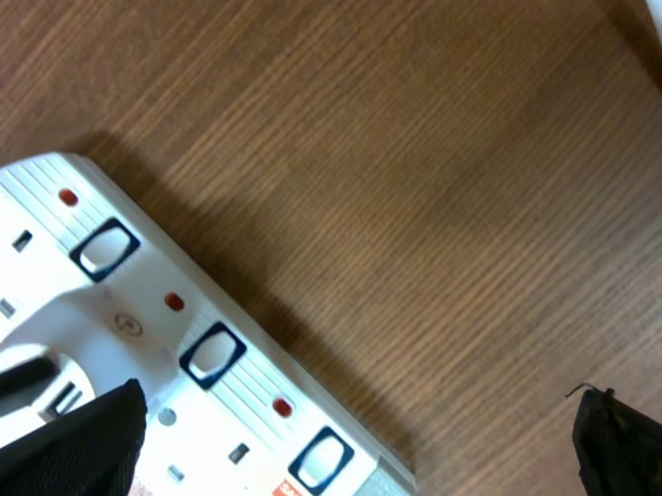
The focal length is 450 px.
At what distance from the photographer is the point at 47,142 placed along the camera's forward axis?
0.621 ft

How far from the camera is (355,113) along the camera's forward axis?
17.1 cm

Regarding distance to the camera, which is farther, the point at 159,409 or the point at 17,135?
the point at 17,135

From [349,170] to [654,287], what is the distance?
123 mm

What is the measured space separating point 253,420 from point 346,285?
59 millimetres

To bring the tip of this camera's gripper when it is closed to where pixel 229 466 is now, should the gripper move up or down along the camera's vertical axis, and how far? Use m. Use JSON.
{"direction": "down", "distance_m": 0.043}

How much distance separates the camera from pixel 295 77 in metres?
0.174

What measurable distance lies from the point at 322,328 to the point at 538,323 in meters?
0.084

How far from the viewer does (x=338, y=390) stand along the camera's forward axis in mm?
178

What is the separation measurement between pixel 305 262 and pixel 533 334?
0.302 ft

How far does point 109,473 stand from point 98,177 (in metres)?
0.123

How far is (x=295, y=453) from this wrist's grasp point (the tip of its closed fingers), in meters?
0.077

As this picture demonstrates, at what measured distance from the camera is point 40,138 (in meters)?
0.190

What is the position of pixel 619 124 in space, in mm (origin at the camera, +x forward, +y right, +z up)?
(157, 107, 46)

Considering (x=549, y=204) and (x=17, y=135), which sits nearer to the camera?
(x=549, y=204)

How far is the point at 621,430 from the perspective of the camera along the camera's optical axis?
75mm

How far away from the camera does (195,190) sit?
18.2cm

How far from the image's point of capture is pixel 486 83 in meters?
0.163

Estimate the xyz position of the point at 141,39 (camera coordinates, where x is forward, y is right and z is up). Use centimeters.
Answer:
(18.1, -7.5, 8.3)

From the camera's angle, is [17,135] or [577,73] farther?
[17,135]

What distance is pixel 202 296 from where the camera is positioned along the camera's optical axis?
0.166 meters

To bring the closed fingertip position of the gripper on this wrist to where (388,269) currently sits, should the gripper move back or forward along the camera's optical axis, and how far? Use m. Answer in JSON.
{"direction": "forward", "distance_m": 0.078}

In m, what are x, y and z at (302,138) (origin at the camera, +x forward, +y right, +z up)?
(0.175, -0.011, 0.043)

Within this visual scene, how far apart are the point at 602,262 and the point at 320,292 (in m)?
0.108

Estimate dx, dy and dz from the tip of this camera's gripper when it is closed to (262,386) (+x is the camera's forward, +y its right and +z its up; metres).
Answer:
(0.067, -0.030, -0.015)
